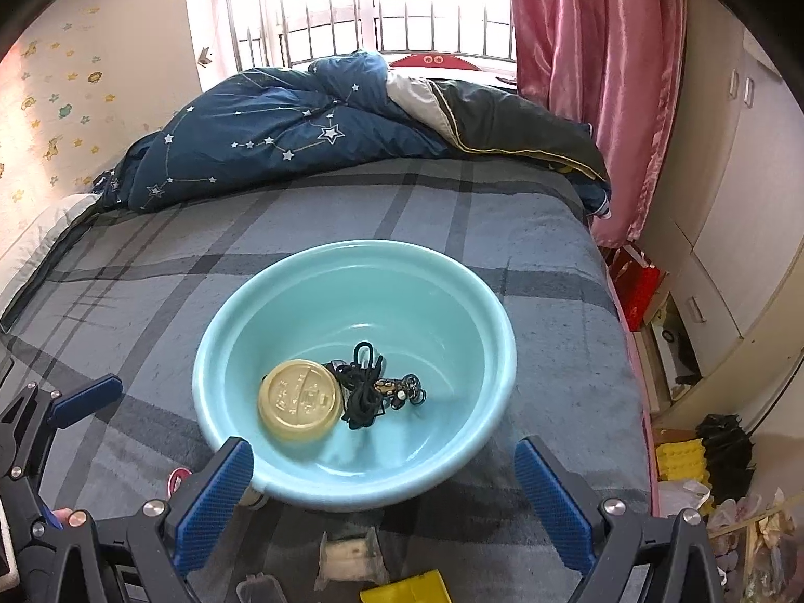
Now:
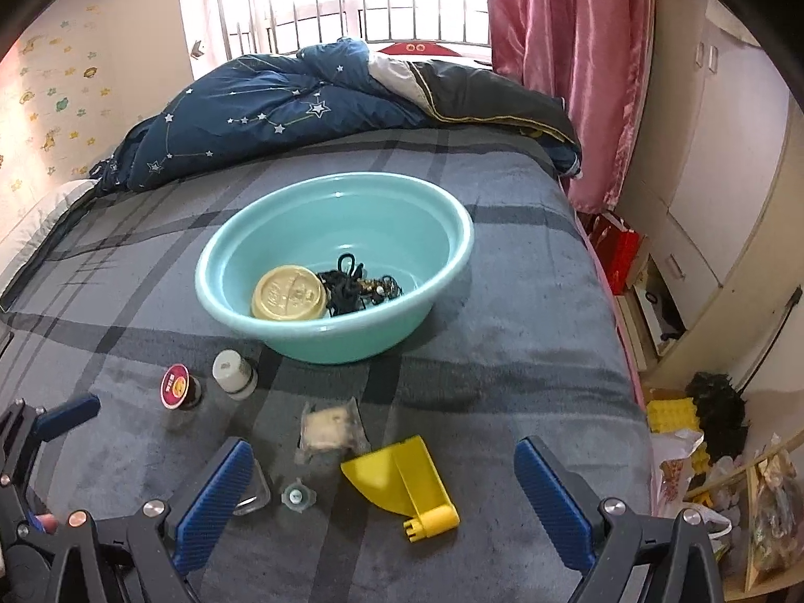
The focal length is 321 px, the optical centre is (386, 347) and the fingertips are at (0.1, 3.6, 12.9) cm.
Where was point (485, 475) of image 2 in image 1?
out of view
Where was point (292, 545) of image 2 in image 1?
out of view
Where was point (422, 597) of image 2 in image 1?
out of view
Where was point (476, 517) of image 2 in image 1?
out of view
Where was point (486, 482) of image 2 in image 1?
out of view
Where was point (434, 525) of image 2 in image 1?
out of view
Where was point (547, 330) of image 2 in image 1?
[578, 448]
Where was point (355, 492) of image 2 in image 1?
out of view
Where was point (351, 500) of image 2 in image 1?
out of view
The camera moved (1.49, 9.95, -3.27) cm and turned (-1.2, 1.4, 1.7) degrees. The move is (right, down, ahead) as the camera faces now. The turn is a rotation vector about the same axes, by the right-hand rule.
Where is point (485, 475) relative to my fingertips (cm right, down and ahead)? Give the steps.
In image 1: out of view, so can't triangulate
Depth ~ 21.7 cm
Right of the camera ~ 7.3 cm
Down from the camera ~ 9.5 cm
From the fingertips = (right, down, depth) - fingertips = (7.3, 9.5, 21.7) - (0.1, 3.6, 12.9) = (7.2, 5.9, 8.8) cm
Between the fingers? no
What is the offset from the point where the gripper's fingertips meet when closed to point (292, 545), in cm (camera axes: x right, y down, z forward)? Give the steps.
In image 1: out of view, so can't triangulate
Depth ~ 19.7 cm
Right of the camera ~ -7.0 cm
Down from the camera ~ 14.7 cm
From the fingertips = (right, down, depth) - fingertips = (-7.0, 14.7, 19.7) - (0.1, 3.6, 12.9) = (-7.1, 11.1, 6.8) cm
Between the fingers? no
